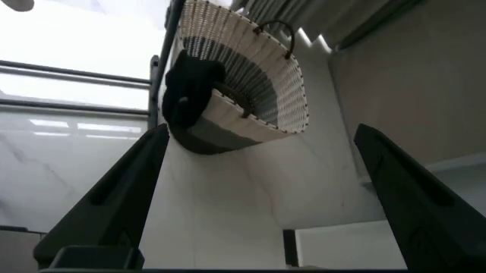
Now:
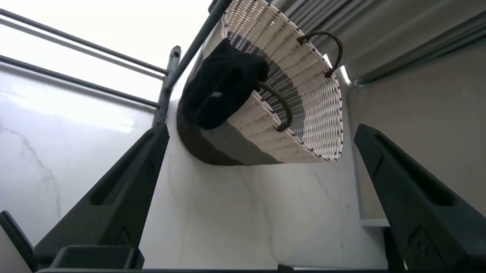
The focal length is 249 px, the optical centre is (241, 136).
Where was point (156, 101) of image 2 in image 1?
[146, 109]
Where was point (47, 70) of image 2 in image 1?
[49, 104]
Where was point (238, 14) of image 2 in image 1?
[195, 20]
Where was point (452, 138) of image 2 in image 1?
[429, 86]
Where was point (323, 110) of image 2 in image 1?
[290, 88]
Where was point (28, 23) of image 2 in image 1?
[24, 67]
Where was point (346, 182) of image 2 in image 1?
[339, 146]
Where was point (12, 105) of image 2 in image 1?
[28, 139]
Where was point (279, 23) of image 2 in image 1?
[233, 20]
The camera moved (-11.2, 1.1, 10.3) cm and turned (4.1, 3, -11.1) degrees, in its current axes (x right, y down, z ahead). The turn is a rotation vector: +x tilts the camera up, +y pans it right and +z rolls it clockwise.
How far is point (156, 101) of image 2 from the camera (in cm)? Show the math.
Same point in image 1: (146, 109)
Lens distortion: small
Corrected for the turn = (146, 109) rotated by (-4.1, -3, 11.1) degrees = (137, 107)
Parallax in x = 137 - 156 = -19 px
Pixels from centre = 137 - 241 = -104 px
Depth = (focal length × move right - pixels from centre × move ahead) / parallax = (249 × (-11.2) - (-104) × 10.3) / (-19) = (-2788.8 - (-1071.2)) / (-19) = -1717.6 / (-19) = 90.4 cm
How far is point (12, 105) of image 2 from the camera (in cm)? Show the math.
Same point in image 1: (28, 139)
Lens distortion: small
Corrected for the turn = (28, 139) rotated by (-4.1, -3, 11.1) degrees = (7, 113)
Parallax in y = 113 - 105 = 8 px, too small to triangulate
Depth ≈ 68.8 cm
